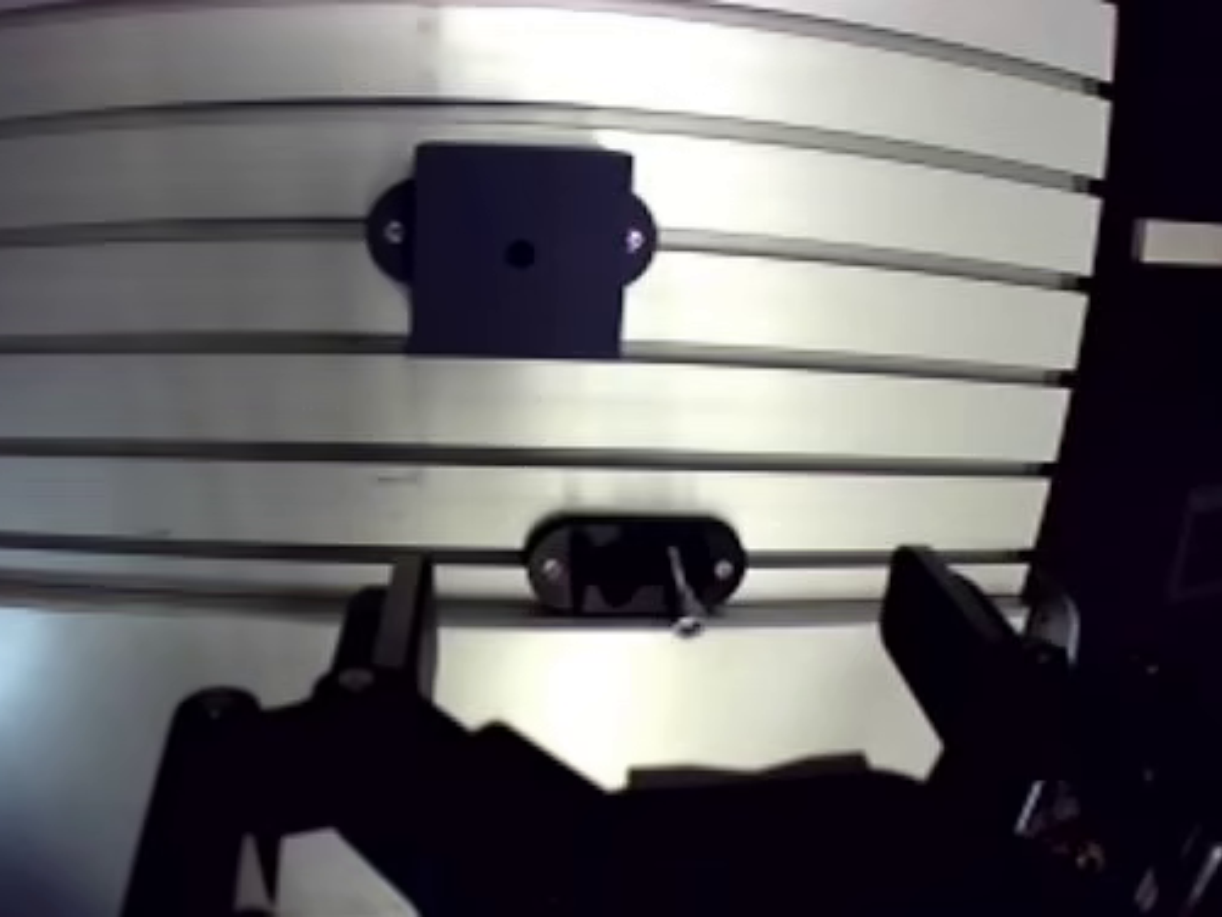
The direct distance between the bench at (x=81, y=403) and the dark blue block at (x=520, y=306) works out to 21.5 centimetres.
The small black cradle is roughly 4.8 centimetres across.
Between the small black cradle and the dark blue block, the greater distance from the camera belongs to the small black cradle.
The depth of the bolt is 42.7 centimetres.
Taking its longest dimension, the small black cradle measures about 10.5 centimetres.
